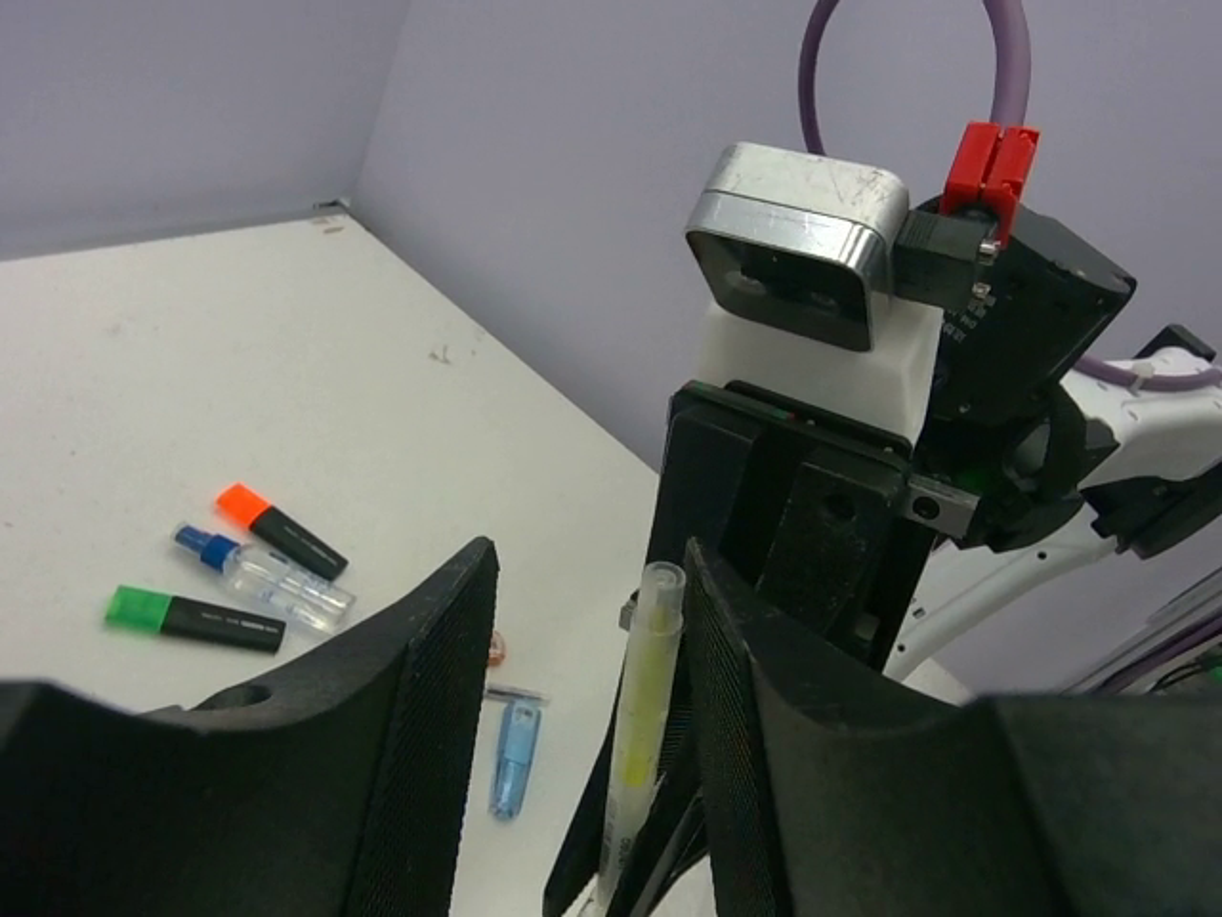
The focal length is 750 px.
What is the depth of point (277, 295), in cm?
76.5
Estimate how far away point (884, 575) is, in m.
0.193
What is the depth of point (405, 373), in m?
0.775
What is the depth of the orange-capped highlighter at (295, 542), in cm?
56.6
